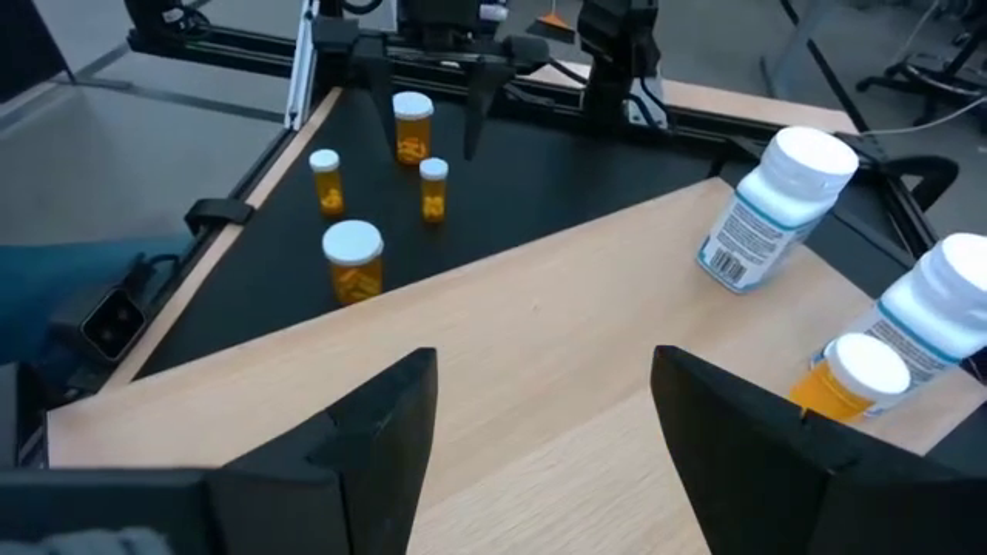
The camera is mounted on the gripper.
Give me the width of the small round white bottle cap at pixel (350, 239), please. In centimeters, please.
4.6 cm.

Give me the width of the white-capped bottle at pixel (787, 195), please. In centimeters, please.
4.2 cm.

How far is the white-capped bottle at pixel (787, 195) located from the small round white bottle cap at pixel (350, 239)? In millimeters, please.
299 mm.

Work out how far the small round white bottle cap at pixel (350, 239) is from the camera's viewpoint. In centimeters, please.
39.3 cm.

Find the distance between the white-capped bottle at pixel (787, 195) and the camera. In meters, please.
0.243 m.

